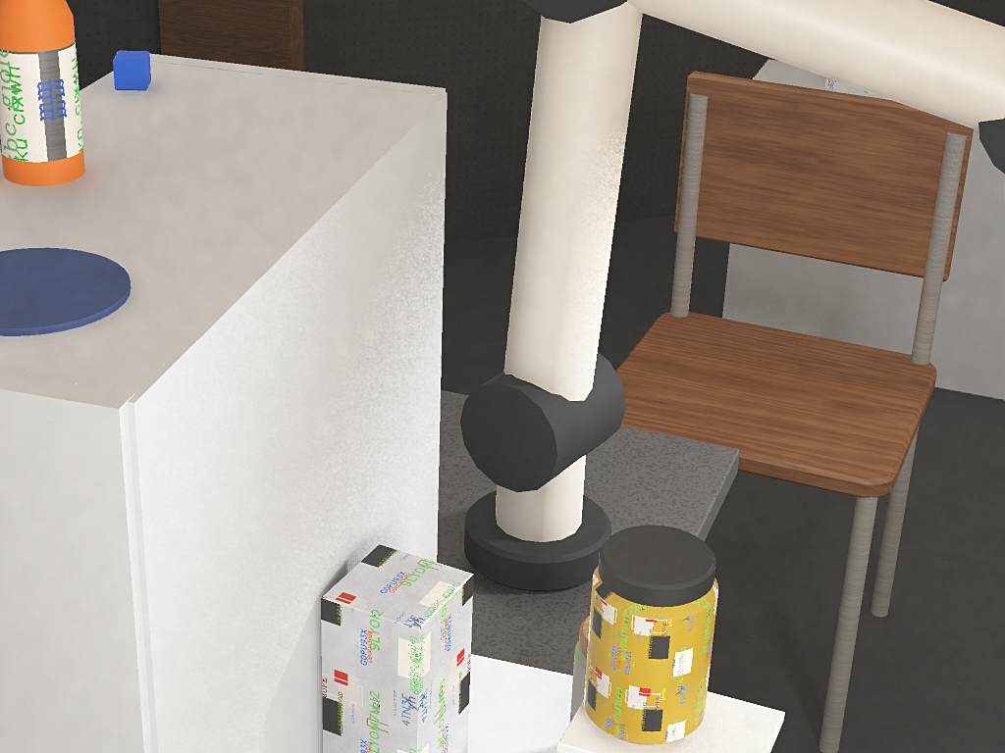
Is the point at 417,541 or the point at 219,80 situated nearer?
the point at 219,80

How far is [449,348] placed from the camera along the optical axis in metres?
3.636

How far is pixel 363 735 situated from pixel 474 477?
1.729 feet

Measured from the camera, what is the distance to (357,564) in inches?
43.75

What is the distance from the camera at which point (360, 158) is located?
1069 mm

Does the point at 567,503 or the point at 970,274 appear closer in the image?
the point at 567,503

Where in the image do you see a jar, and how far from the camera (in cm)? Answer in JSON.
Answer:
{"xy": [651, 634], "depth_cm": 97.6}

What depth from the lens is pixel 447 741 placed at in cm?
113.3

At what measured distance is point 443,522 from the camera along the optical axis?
1.542 meters

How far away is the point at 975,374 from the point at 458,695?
101.64 inches

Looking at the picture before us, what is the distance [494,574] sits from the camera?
1450 millimetres

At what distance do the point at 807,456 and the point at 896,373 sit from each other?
0.316 meters

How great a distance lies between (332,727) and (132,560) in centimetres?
35.0

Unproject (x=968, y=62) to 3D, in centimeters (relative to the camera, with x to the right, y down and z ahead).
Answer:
(32.7, -22.1, 121.1)

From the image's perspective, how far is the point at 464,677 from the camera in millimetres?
1135

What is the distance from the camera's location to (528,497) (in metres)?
1.435

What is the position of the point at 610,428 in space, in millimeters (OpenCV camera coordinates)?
(91, 44, 1448)

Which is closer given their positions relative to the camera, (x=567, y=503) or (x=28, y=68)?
(x=28, y=68)
